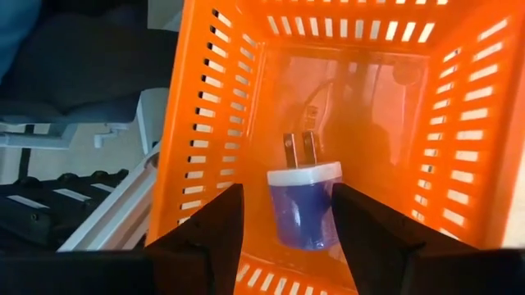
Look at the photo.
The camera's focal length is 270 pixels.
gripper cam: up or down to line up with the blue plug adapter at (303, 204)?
Needs to go down.
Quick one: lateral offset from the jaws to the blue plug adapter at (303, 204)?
My estimate is 0.5cm to the right.
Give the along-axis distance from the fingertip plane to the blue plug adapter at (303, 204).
Roughly 1.0cm.
